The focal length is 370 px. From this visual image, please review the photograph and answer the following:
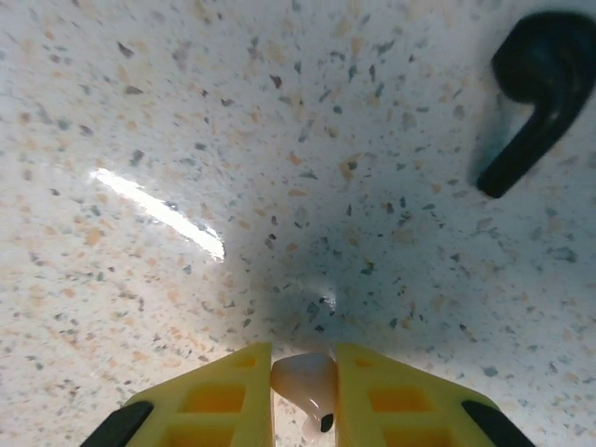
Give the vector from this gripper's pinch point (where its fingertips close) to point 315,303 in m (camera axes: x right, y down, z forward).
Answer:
(0.003, -0.015, -0.001)

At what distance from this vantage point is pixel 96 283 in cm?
9.5

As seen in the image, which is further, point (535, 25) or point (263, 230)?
point (263, 230)

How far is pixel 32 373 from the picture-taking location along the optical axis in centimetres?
10.9

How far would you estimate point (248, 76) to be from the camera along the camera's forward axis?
0.239 feet

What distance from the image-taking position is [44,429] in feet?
0.390

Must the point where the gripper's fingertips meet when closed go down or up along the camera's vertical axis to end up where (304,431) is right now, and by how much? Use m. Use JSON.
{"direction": "down", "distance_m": 0.026}

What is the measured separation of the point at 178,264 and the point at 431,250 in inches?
2.41

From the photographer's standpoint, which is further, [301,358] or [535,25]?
[301,358]

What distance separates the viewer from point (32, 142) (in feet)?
0.266

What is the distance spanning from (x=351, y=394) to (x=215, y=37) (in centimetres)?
7.2

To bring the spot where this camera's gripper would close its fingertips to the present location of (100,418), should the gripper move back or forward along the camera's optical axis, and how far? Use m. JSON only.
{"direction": "forward", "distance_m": 0.022}

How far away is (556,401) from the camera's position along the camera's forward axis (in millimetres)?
99

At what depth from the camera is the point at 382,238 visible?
84mm

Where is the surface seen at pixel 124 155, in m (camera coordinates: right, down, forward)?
(-0.039, -0.016, 0.081)

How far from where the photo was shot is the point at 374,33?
0.223ft

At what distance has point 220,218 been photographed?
0.085 meters

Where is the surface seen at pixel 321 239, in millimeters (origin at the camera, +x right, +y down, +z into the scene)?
(5, 3, 85)

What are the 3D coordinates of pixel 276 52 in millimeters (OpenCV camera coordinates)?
(-5, -34, 71)

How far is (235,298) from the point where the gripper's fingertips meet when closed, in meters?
0.024

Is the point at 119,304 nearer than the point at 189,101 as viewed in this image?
No

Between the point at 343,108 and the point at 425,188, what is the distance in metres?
0.025

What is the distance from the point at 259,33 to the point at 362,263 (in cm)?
5.4
